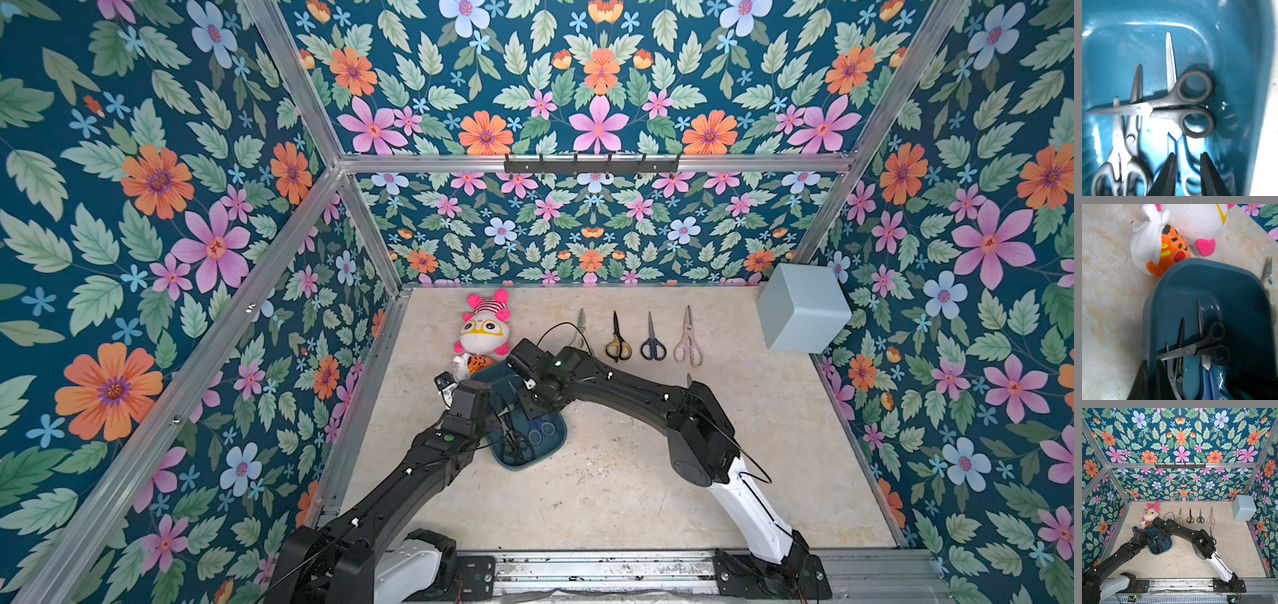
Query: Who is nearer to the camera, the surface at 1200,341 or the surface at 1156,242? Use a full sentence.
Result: Of the surface at 1200,341 and the surface at 1156,242, nearest the camera position is the surface at 1156,242.
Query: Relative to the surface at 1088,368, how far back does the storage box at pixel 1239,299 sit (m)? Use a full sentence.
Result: The additional distance from the camera to the storage box at pixel 1239,299, beyond the surface at 1088,368, is 0.063 meters.
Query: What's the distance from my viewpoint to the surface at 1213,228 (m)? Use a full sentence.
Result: Measured from the camera, the surface at 1213,228 is 0.188 meters away.
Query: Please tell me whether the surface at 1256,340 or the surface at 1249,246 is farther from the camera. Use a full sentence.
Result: Of the surface at 1256,340 and the surface at 1249,246, the one with the larger depth is the surface at 1249,246.
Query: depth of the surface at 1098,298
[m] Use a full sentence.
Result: From the viewpoint of this photo, the surface at 1098,298 is 0.133 meters away.
